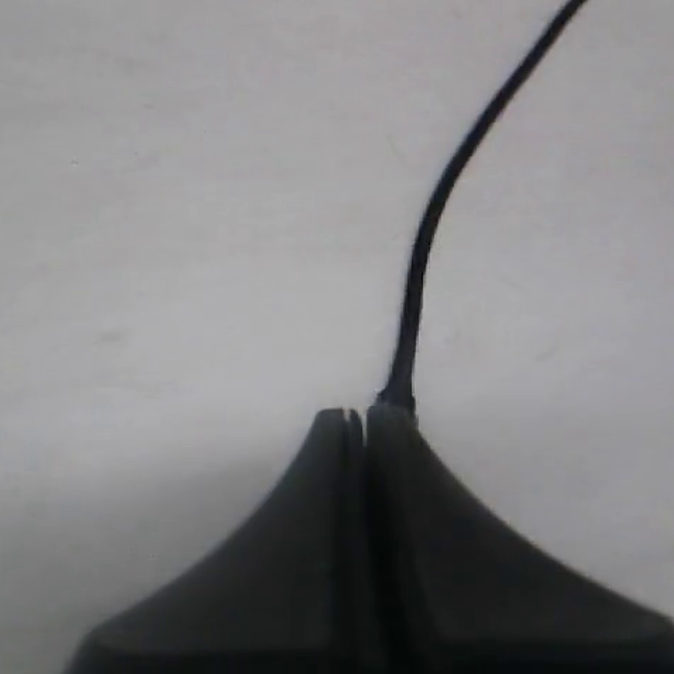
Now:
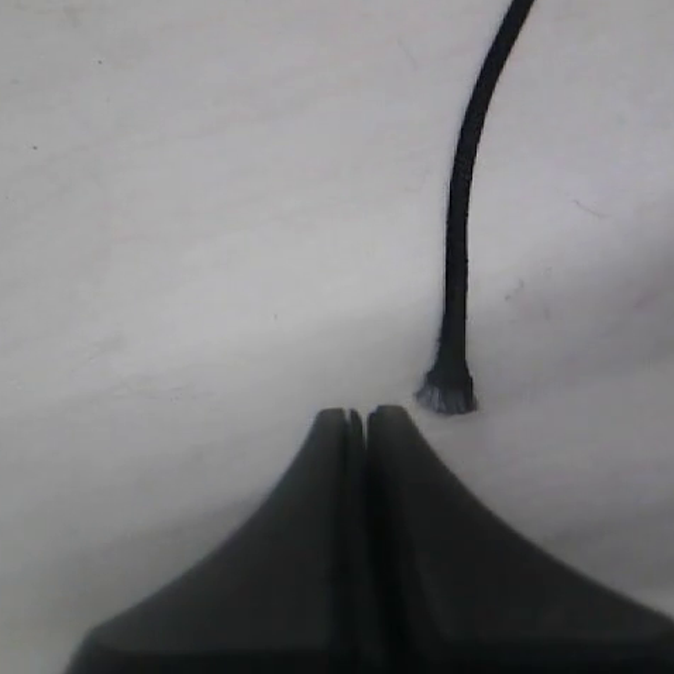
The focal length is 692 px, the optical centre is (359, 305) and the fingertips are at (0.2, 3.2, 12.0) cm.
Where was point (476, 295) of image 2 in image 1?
[423, 336]
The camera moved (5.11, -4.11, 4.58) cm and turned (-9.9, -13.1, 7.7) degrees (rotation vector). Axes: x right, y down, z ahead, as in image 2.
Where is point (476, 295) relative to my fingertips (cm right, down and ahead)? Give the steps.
Match in image 1: (423, 336)
Lens distortion: small
Without the rotation = (423, 336) rotated by (9.9, 13.1, -7.7) degrees = (586, 194)
Parallax in x = 586 - 476 = 110 px
Pixels from centre = 586 - 359 = 227 px
Depth = (focal length · move right - pixels from centre · move ahead) / parallax = (692 · 5.11 - 227 · 4.58) / 110 = (3536.12 - 1039.66) / 110 = 2496.46 / 110 = 22.7 cm
Right of the camera = (x - centre x) · depth / focal length = (476 - 359) · 22.7 / 692 = 3.8 cm
Down from the camera = (y - centre y) · depth / focal length = (295 - 305) · 22.7 / 692 = -0.3 cm
From the fingertips = (right, down, depth) - fingertips = (3.8, -0.3, 22.7) - (0.2, 3.2, 12.0) = (3.6, -3.5, 10.7) cm
Is that point where the fingertips would close? no
